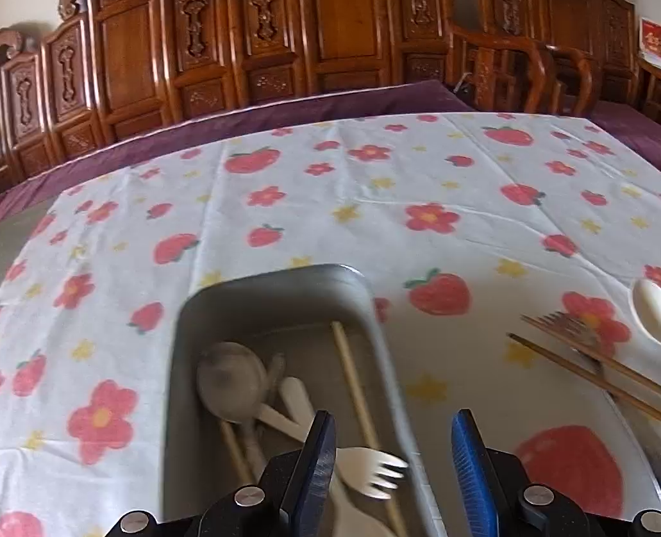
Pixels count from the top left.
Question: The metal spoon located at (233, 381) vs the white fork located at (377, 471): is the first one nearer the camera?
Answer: no

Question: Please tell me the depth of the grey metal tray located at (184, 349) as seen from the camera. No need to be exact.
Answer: around 23 cm

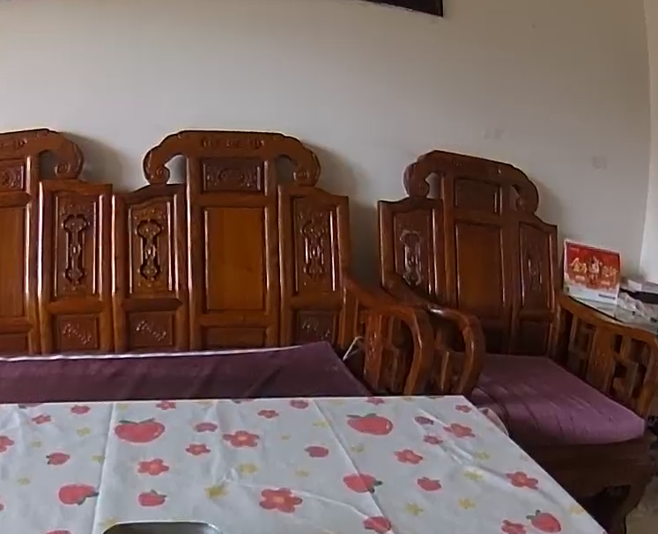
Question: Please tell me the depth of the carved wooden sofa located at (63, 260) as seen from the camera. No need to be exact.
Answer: around 145 cm

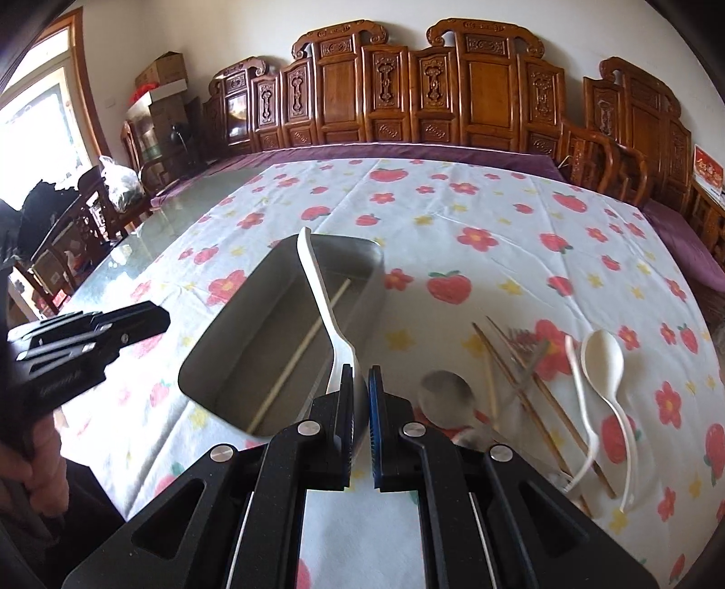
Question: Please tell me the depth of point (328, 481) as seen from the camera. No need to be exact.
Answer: around 6 cm

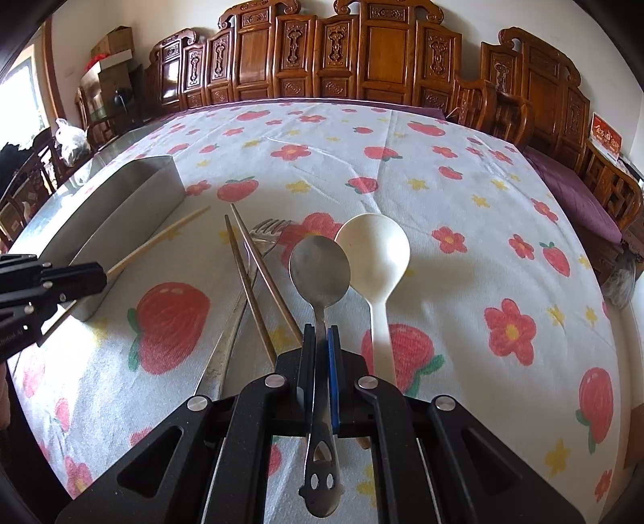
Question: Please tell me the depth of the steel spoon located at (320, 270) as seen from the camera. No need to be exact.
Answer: around 15 cm

